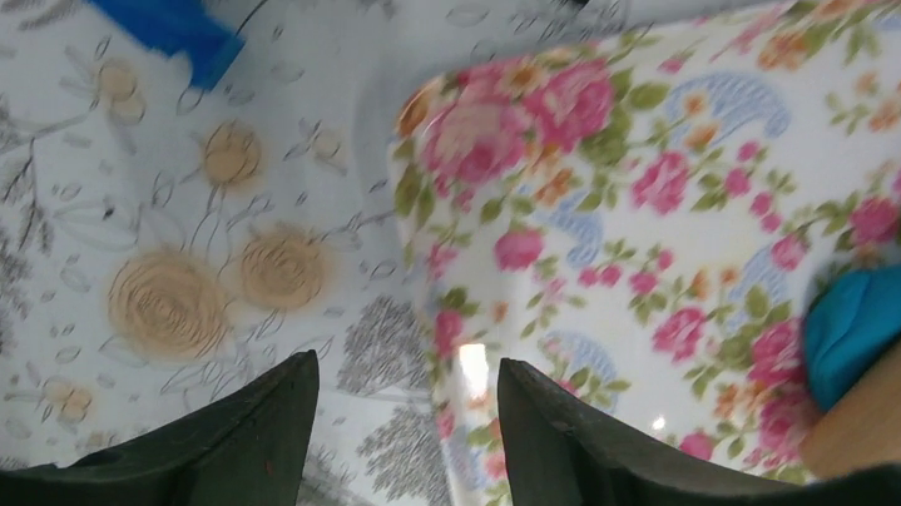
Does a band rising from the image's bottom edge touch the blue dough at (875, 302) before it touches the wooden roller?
no

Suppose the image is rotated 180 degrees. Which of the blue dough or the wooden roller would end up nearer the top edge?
the wooden roller

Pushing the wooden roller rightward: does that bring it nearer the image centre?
no

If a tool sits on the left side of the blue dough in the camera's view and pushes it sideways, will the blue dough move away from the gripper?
yes

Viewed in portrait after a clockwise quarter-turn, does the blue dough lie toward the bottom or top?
bottom

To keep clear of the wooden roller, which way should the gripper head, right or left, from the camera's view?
left

